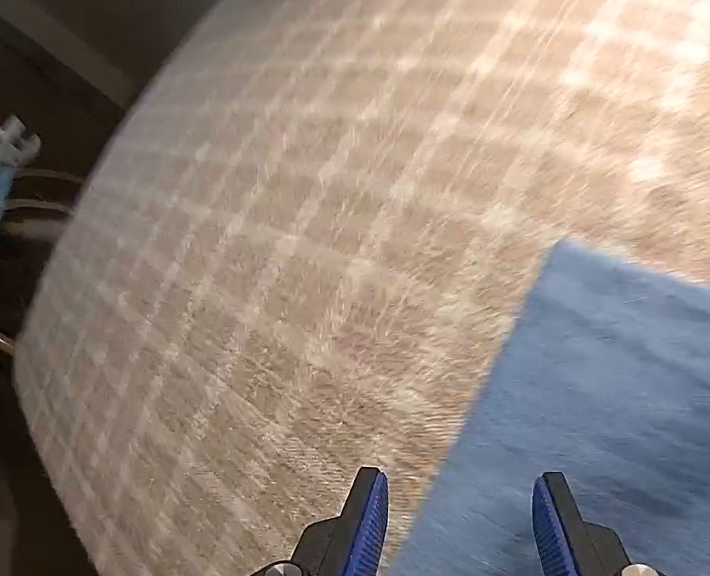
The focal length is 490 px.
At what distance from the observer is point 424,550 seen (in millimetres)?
121

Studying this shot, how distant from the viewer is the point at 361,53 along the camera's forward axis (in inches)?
8.75

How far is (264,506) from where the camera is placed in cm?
15.2

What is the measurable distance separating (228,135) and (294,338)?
0.14 metres

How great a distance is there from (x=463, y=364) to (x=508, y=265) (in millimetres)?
32

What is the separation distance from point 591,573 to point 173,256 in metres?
0.22

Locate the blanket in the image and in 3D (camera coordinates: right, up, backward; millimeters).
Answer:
(371, 177), at (5, 41, -180)

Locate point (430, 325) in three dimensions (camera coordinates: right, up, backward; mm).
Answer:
(22, -11, -144)

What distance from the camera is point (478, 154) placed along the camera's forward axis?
160mm

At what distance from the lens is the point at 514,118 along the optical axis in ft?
0.52

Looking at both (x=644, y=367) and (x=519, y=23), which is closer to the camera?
(x=644, y=367)

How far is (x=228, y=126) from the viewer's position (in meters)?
0.26

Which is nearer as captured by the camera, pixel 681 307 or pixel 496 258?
pixel 681 307

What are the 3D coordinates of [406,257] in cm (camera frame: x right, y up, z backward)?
(1.7, 1.0, -15.8)

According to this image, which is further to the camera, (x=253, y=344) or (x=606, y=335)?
(x=253, y=344)

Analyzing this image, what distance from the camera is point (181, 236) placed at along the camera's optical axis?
23.8cm

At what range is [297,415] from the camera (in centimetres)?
15.7

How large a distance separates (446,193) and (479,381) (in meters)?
0.07
